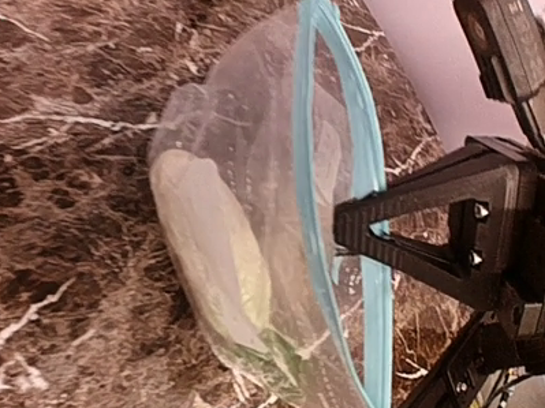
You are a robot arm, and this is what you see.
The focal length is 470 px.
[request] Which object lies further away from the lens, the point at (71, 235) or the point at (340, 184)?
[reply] point at (71, 235)
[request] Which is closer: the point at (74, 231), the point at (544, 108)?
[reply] point at (544, 108)
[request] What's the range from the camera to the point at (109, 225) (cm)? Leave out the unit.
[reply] 30.7
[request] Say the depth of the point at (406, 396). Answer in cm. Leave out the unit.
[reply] 44.1
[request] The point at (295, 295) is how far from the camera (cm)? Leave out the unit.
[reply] 20.4
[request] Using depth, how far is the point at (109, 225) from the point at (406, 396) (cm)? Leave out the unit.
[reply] 33.7
